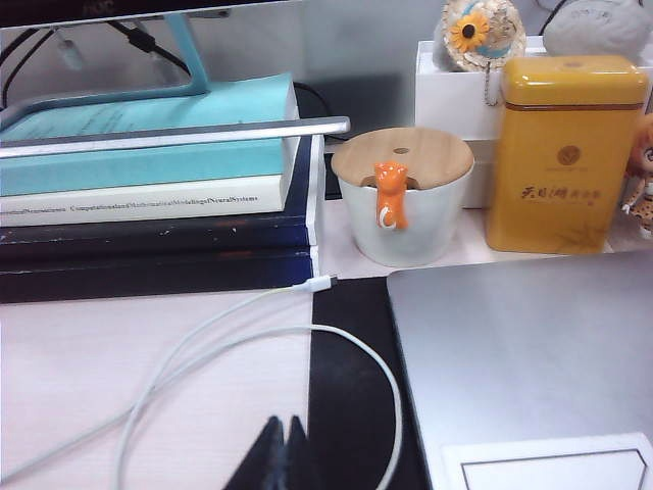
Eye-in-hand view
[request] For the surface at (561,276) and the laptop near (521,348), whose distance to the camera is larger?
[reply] The surface at (561,276).
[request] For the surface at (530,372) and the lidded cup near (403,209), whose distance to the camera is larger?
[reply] The lidded cup near (403,209).
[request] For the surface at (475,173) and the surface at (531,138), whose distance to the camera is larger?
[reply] The surface at (475,173).
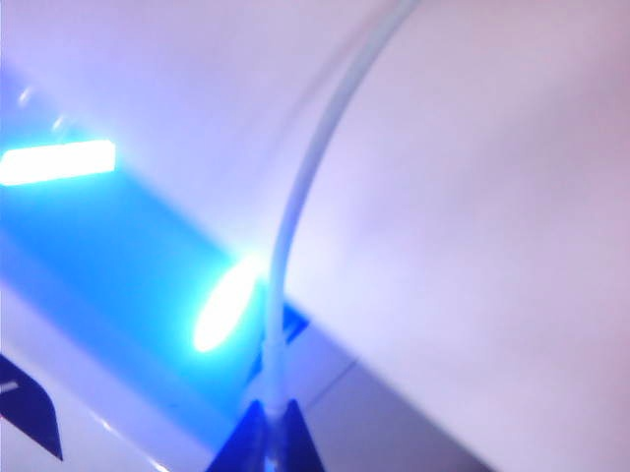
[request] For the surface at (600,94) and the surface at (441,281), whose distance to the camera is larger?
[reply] The surface at (441,281).
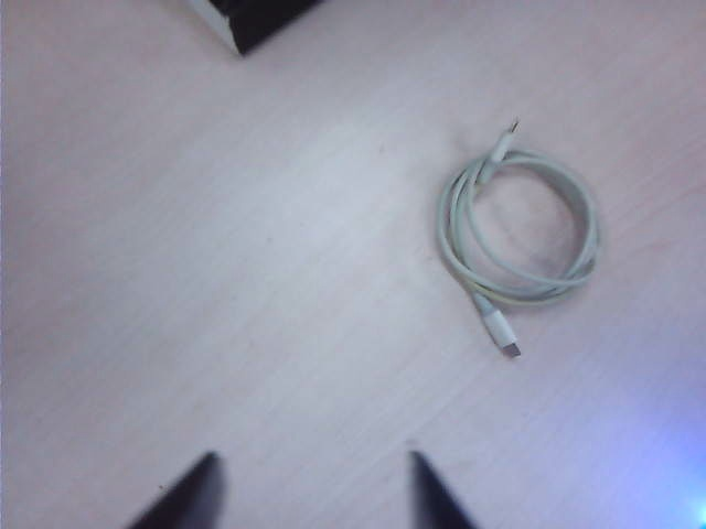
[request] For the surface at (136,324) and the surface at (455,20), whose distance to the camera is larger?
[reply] The surface at (455,20).
